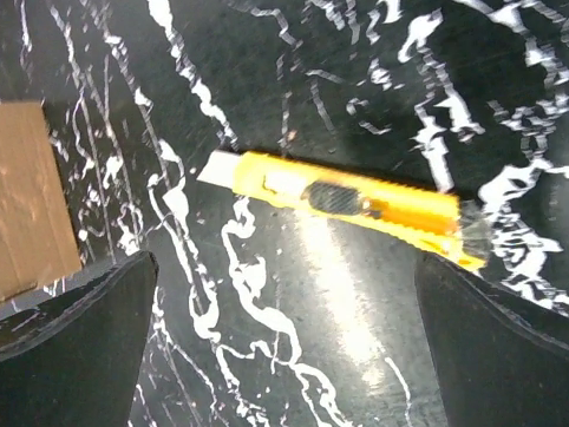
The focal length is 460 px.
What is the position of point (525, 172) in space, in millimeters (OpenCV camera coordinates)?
(105, -18, 197)

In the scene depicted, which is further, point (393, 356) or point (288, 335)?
point (288, 335)

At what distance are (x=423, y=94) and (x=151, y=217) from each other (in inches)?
6.68

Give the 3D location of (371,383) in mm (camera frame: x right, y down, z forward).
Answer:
(47, 92, 250)

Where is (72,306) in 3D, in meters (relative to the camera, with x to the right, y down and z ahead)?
(-0.046, 0.020, 0.100)

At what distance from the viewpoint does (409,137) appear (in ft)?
0.694

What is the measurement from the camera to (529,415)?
0.079m

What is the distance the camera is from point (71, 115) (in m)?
0.284

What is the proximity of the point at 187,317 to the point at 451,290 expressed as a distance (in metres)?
0.205

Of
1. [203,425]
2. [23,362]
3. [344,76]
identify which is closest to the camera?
[23,362]

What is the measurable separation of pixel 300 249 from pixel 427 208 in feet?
0.236

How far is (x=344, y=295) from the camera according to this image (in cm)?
24.4

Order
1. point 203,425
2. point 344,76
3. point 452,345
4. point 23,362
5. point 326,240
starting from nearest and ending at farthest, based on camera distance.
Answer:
1. point 23,362
2. point 452,345
3. point 344,76
4. point 326,240
5. point 203,425

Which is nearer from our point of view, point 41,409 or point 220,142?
point 41,409

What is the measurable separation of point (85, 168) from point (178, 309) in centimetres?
10.6

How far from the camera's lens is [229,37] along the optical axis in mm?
233

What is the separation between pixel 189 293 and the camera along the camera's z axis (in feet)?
0.926

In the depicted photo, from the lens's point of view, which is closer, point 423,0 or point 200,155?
point 423,0

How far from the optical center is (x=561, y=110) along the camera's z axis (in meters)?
0.186

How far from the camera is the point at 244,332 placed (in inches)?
10.77

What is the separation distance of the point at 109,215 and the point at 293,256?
124 mm

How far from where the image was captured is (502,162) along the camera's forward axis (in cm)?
19.9

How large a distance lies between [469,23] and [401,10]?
2.9 centimetres
